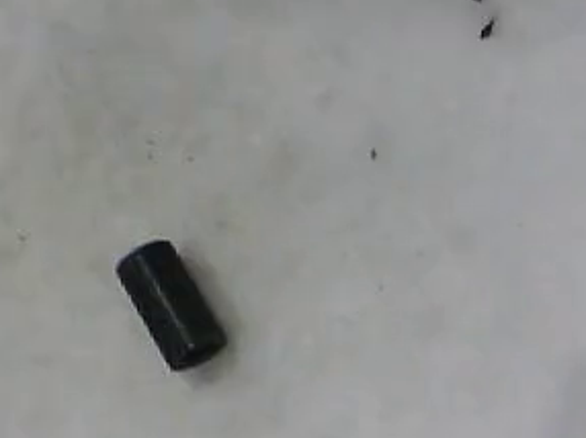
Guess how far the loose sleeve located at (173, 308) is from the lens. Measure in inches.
9.9 in
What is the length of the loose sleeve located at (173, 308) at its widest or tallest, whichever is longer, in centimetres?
3.5 cm
